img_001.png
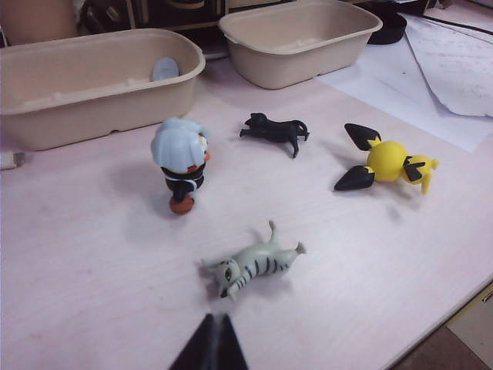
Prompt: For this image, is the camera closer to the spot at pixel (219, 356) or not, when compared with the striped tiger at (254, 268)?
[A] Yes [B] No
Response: A

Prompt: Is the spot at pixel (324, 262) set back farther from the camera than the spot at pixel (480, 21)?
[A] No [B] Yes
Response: A

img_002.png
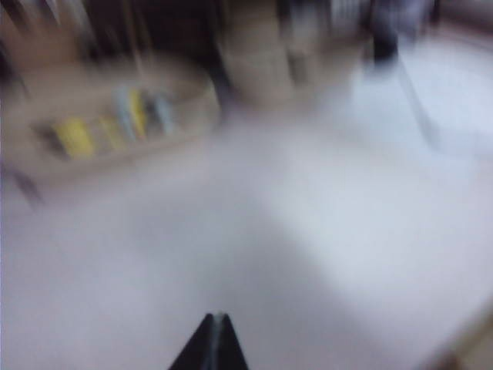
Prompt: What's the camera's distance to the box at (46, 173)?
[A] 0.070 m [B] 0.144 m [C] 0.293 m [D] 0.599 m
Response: C

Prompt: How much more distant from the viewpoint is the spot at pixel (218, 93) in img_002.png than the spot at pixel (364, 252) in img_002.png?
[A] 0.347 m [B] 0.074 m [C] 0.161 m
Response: C

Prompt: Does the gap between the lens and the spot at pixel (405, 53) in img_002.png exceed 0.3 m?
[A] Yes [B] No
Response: A

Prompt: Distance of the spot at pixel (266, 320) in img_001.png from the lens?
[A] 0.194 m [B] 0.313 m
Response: A

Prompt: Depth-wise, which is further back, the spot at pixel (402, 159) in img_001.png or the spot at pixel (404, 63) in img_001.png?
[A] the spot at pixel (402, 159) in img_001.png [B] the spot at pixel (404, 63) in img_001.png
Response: B

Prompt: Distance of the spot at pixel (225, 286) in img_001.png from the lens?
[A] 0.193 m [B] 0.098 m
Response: A

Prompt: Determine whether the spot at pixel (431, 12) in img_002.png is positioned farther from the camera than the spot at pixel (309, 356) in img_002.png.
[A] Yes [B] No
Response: A

